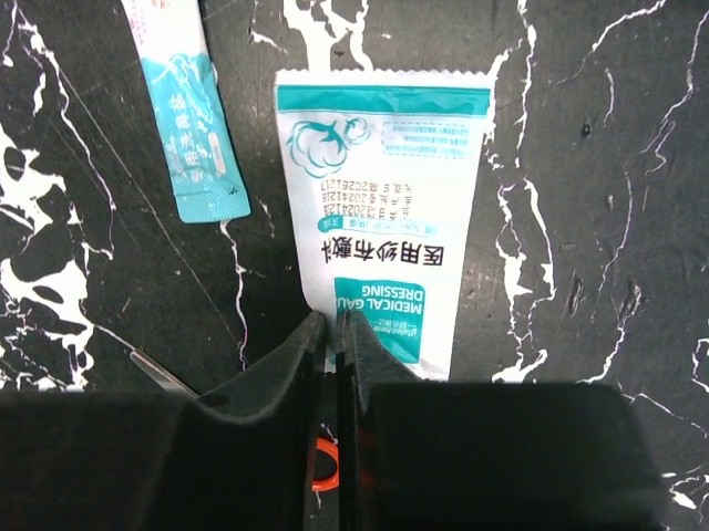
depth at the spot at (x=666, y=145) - 14.3 centimeters
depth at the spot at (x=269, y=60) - 13.0 centimeters
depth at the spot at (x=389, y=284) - 14.8 centimeters
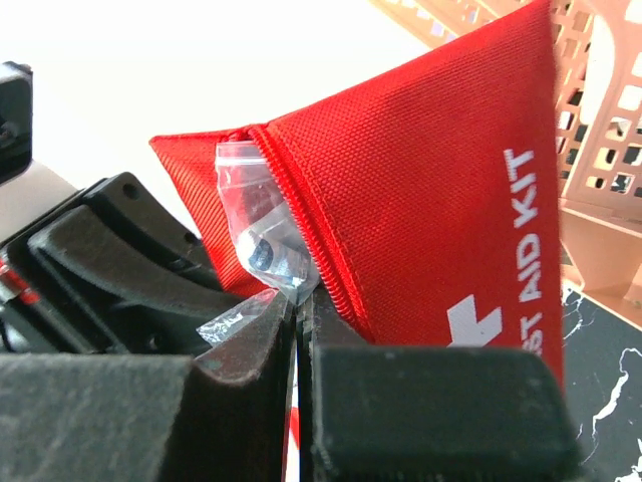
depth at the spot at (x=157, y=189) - 59.7 centimeters
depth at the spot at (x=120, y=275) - 14.4 centimeters
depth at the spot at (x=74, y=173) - 59.0 centimeters
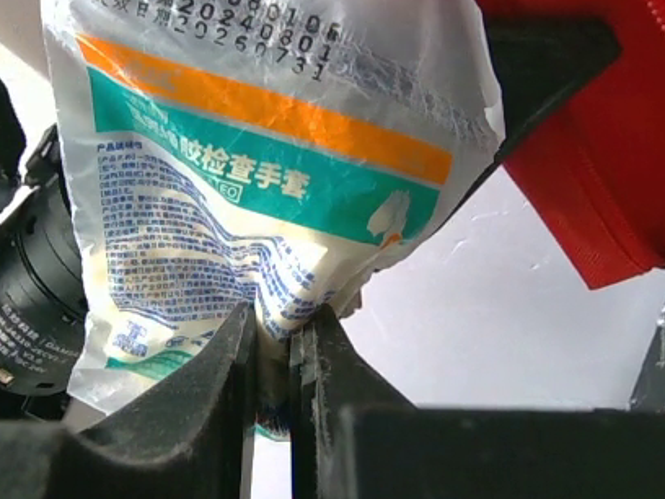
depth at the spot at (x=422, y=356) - 72.4 centimeters
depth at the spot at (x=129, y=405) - 8.4 centimeters
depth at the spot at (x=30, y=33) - 13.4 centimeters
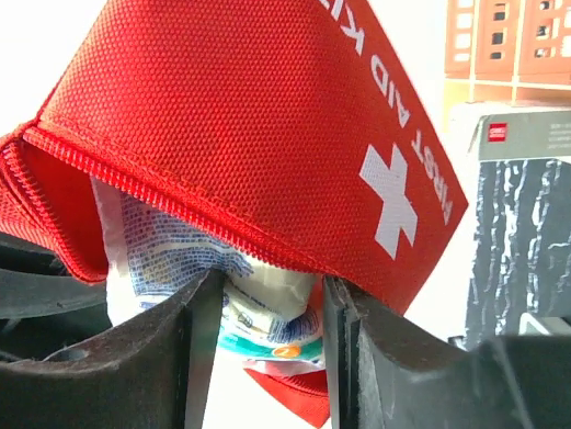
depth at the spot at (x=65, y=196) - 11.8 centimeters
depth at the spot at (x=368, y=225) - 14.0 centimeters
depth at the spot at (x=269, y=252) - 12.3 centimeters
